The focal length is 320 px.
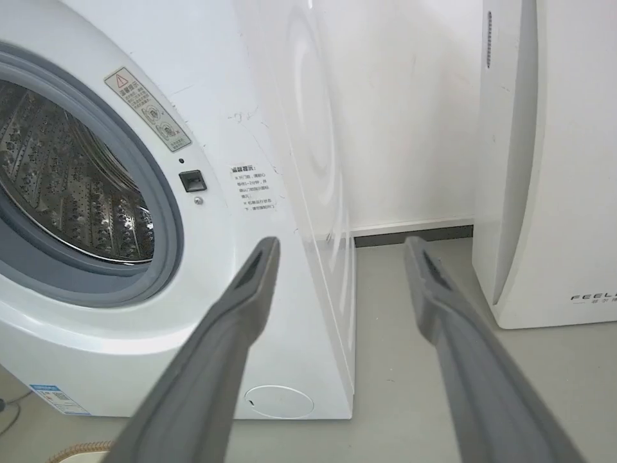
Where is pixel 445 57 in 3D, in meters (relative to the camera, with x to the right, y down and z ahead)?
(0.299, -0.381, 0.658)

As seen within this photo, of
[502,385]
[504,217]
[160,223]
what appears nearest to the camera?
[502,385]

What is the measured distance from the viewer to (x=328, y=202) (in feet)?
1.79

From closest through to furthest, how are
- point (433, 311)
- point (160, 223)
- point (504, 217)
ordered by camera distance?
1. point (433, 311)
2. point (160, 223)
3. point (504, 217)

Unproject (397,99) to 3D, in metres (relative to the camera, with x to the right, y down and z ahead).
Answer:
(0.210, -0.309, 0.721)

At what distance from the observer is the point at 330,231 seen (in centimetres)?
52.3

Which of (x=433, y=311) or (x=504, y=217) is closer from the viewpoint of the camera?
(x=433, y=311)

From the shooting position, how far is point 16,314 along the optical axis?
1.668ft

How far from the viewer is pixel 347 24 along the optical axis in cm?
65.8

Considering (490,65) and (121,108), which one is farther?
(490,65)

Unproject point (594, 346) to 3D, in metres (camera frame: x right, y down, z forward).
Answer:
(0.547, 0.221, 0.542)

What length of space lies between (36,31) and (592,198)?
662 mm

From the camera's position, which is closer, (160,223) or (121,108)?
(121,108)

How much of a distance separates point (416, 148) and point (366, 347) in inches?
19.43

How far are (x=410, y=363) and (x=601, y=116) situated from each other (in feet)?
1.69

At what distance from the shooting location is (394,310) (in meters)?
0.74

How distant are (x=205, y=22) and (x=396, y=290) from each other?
702 millimetres

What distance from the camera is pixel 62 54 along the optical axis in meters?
0.28

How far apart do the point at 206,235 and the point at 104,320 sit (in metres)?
0.26

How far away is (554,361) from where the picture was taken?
1.783 ft

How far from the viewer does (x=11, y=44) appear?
0.28 metres

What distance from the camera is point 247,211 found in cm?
32.0

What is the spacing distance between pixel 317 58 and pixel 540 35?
37.3cm
